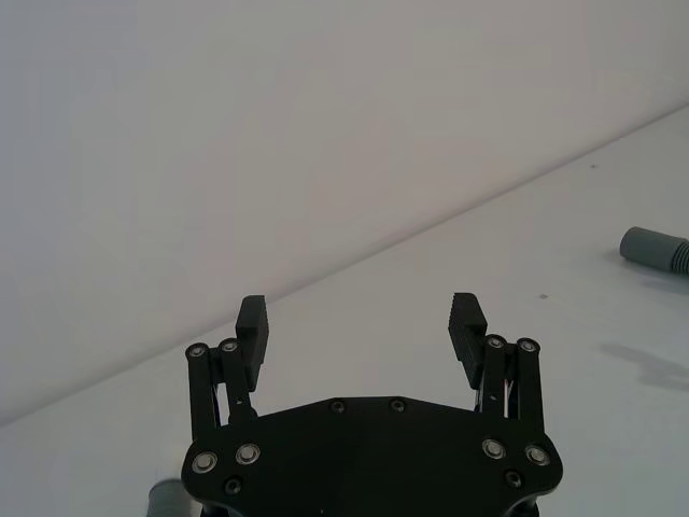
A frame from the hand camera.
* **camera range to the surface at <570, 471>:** 226 mm
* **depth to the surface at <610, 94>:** 519 mm
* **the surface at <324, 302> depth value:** 413 mm
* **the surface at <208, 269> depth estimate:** 395 mm
